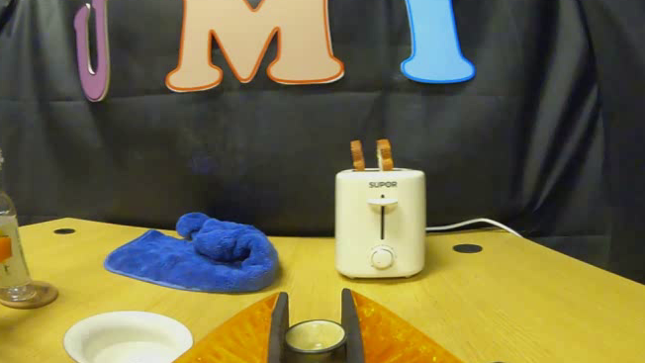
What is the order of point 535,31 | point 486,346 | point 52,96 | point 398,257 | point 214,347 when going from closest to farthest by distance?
1. point 214,347
2. point 486,346
3. point 398,257
4. point 535,31
5. point 52,96

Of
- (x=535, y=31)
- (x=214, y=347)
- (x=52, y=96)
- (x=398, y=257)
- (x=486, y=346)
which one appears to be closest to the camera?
(x=214, y=347)

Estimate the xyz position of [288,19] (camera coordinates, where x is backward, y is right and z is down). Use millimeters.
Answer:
(-641, -79, -421)

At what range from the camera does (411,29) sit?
63.3cm

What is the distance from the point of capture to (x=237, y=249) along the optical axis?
490 millimetres

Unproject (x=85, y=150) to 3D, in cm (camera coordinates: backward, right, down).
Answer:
(-67.5, -63.2, -7.9)

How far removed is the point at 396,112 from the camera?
2.210 ft

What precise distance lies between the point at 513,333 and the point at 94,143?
3.096ft

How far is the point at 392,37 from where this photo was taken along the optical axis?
64.6 cm

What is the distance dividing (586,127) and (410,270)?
0.525 meters

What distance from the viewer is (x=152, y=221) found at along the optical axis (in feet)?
2.423

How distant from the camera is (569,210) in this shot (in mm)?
559

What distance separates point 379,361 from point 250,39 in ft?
2.399

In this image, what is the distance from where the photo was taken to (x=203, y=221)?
738mm

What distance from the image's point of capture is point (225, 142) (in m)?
0.704

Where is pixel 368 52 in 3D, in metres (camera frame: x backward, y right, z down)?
(-0.654, 0.105, -0.326)

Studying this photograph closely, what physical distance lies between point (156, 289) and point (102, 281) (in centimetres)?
9.6

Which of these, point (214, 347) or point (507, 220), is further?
point (507, 220)

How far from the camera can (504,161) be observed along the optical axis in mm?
639

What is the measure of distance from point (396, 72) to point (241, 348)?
685mm

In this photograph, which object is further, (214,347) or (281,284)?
(281,284)

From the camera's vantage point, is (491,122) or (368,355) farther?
(491,122)

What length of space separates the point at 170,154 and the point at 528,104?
0.853 m
